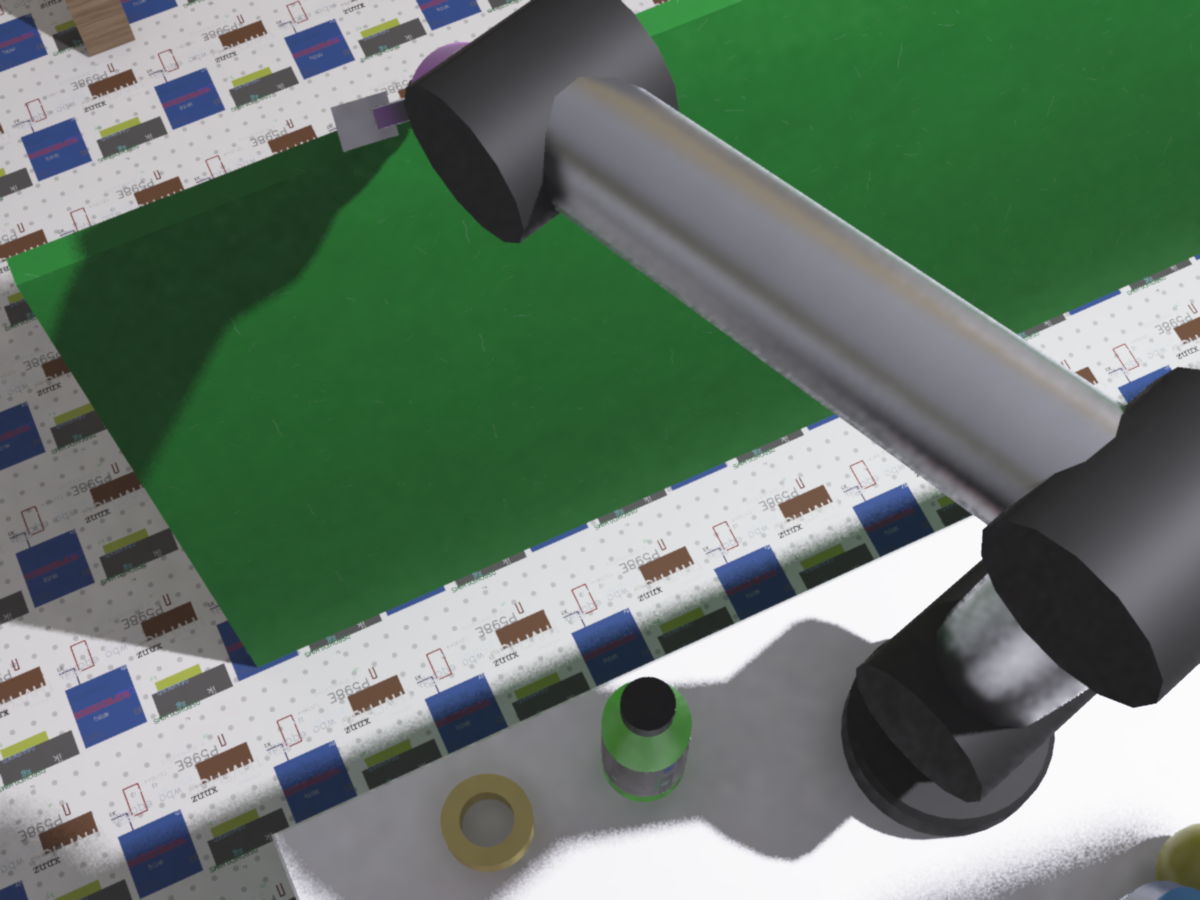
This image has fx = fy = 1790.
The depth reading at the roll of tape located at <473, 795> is 105 cm.
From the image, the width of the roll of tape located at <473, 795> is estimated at 5 cm.
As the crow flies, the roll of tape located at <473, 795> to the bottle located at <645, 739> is 14 cm.
